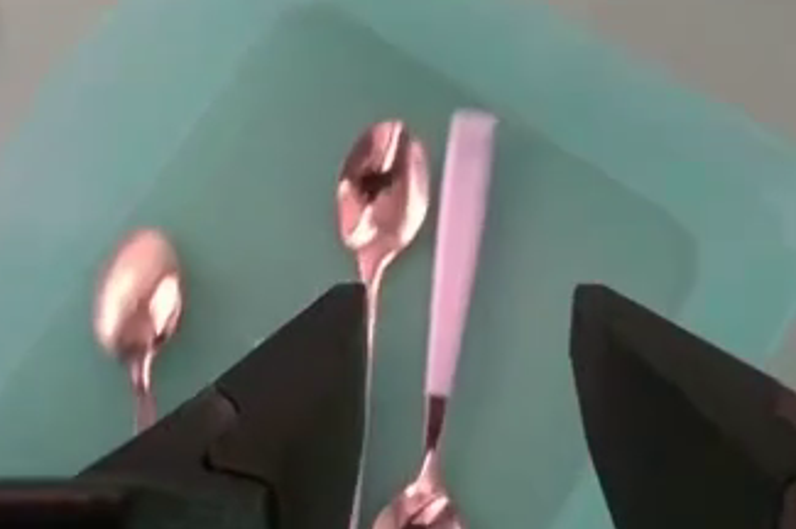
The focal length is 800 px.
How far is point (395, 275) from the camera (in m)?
0.254
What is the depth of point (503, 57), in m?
0.270
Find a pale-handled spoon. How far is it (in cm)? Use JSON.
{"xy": [138, 309], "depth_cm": 24.9}
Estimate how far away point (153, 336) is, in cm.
24.8
